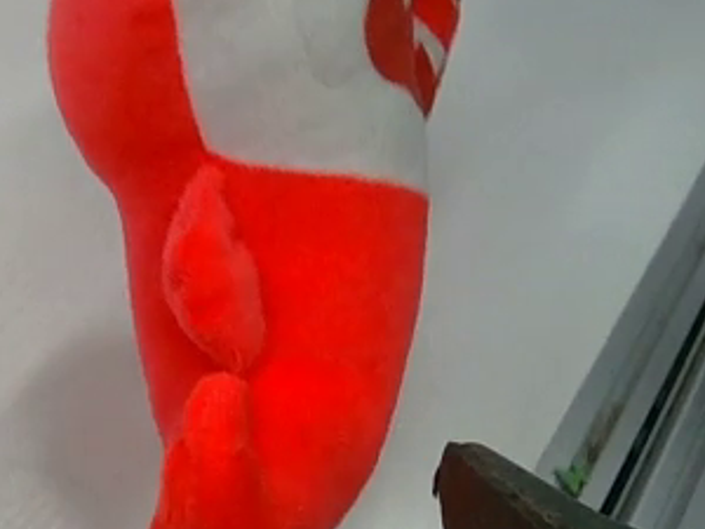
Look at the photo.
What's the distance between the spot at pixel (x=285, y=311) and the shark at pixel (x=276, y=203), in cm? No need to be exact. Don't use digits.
Two centimetres.
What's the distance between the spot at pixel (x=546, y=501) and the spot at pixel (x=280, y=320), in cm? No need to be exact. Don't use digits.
Nine centimetres.
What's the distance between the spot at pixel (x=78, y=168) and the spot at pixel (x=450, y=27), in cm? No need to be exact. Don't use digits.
Nineteen centimetres.
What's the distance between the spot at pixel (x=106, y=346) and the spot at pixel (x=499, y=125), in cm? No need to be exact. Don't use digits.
Twenty-three centimetres.
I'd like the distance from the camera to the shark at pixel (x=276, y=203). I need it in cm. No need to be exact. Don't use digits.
Nineteen centimetres.
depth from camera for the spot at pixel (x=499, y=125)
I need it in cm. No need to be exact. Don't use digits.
Forty-seven centimetres.
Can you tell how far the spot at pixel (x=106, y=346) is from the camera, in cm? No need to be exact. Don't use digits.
Thirty-five centimetres.
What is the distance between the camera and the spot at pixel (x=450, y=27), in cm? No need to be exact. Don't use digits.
Twenty-six centimetres.
